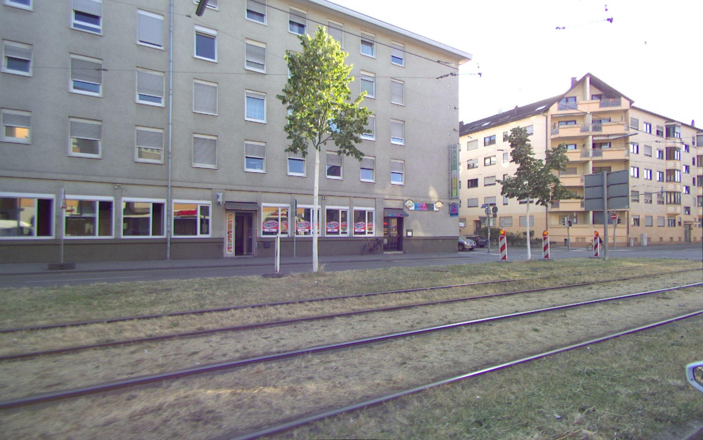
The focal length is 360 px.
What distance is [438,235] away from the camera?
89.4 feet

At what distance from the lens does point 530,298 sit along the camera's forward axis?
7828mm

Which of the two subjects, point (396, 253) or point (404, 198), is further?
point (404, 198)

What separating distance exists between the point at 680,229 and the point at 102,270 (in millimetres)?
65766

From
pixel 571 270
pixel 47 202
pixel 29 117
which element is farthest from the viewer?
pixel 47 202

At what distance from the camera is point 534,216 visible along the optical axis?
148 ft

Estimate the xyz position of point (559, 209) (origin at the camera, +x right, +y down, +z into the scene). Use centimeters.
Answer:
(2495, -159, 4379)

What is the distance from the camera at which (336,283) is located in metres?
9.49

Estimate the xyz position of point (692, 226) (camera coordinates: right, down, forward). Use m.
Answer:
(48.30, 0.56, 51.52)

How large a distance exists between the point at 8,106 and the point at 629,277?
78.5 ft

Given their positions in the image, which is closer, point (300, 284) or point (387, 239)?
point (300, 284)

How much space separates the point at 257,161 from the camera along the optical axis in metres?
22.1

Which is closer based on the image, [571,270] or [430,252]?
[571,270]

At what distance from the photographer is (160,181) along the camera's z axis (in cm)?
1760

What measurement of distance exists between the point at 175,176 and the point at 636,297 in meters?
18.6

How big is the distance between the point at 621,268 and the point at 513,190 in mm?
4845

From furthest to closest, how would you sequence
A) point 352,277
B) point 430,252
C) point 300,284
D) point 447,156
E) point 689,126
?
1. point 689,126
2. point 447,156
3. point 430,252
4. point 352,277
5. point 300,284

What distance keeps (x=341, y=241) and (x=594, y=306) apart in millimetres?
16846

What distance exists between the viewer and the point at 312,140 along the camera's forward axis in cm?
1167

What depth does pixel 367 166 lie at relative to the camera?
2409 centimetres

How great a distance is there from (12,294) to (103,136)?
1126 cm

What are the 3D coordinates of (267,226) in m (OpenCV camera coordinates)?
(-4.93, 0.20, 20.57)

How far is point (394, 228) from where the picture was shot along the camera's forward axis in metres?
25.9
